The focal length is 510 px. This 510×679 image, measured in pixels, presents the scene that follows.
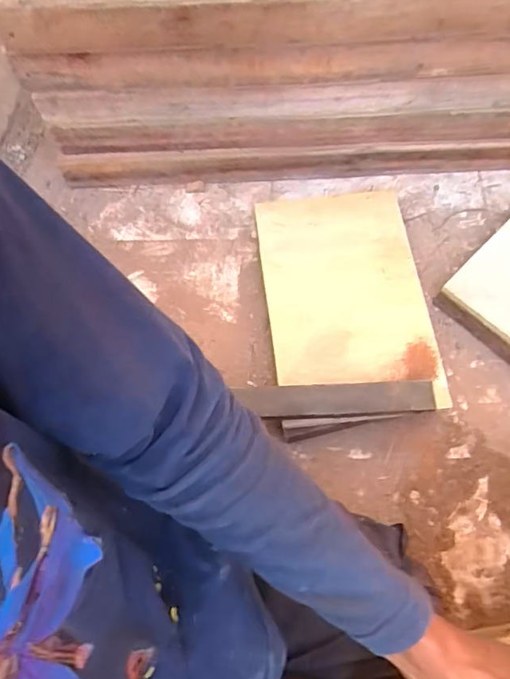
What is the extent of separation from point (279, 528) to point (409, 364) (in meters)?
0.51

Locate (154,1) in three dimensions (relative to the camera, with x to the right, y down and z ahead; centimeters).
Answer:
(-13.4, -44.8, 67.3)

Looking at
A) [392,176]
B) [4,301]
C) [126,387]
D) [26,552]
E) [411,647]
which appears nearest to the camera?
[4,301]

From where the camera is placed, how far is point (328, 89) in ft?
2.66

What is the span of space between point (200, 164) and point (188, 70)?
0.665ft

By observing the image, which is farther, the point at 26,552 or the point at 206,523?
the point at 206,523

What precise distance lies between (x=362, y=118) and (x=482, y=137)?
224 mm

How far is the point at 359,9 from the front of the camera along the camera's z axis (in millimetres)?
663

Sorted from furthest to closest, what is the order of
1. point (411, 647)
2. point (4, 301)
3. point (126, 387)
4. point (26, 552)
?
point (411, 647), point (126, 387), point (26, 552), point (4, 301)

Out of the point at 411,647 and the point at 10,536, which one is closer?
the point at 10,536

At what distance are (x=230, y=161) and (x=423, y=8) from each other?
40.9 centimetres

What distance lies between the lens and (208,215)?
979 millimetres

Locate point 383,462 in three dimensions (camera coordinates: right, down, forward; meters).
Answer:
(0.198, 0.189, 0.778)

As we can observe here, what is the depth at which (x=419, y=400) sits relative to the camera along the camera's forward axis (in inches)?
28.31

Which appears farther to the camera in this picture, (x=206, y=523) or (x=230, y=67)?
(x=230, y=67)

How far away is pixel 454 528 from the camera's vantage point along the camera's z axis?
739 millimetres

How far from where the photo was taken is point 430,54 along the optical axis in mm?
737

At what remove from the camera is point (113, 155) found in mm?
949

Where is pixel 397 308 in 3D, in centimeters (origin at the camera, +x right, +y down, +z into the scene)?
(23.0, -5.0, 81.8)

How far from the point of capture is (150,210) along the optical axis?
0.97 metres

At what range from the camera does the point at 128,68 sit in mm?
778

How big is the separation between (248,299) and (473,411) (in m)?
0.41

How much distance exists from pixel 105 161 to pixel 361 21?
0.52m
